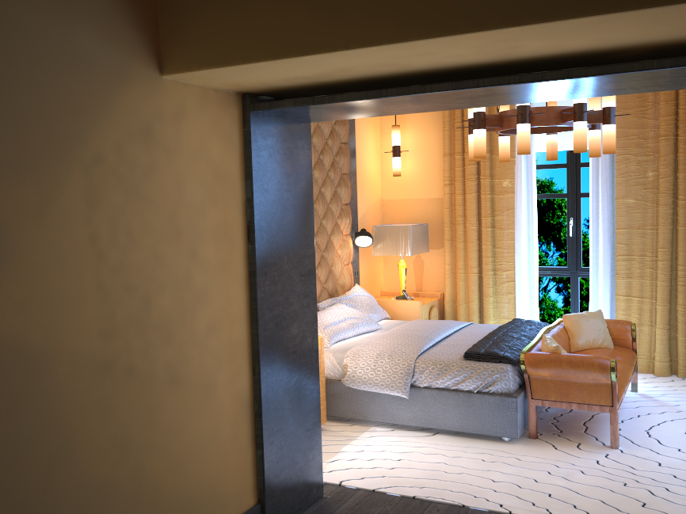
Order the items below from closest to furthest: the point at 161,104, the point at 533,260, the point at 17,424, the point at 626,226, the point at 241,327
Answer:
the point at 17,424
the point at 161,104
the point at 241,327
the point at 626,226
the point at 533,260

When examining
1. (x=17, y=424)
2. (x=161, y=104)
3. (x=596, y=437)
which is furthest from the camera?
(x=596, y=437)

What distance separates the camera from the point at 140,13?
9.04 feet

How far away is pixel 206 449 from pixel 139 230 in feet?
3.43

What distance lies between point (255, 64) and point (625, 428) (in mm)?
3805

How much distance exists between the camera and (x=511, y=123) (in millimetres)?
4831

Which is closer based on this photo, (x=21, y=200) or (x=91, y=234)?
(x=21, y=200)

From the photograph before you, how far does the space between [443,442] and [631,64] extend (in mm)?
3017

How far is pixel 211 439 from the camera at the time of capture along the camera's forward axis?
10.4ft

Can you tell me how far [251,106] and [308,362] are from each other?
1.41m

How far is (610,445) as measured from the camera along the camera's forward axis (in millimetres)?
4573

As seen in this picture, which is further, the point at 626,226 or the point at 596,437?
the point at 626,226

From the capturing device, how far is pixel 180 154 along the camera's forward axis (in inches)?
117

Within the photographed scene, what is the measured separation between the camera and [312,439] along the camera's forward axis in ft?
12.8

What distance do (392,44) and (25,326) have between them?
60.5 inches

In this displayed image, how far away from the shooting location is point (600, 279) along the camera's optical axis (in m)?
6.56

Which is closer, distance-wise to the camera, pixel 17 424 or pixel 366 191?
pixel 17 424

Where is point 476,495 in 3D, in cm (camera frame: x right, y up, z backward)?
(75, -133, -392)

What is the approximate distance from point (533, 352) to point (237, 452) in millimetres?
2327

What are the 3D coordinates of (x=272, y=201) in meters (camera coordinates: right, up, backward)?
(-0.35, 0.28, -3.52)

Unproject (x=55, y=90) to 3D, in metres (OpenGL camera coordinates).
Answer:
(-0.97, 0.56, -2.40)

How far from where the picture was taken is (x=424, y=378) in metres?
4.97

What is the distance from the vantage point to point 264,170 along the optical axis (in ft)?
11.3
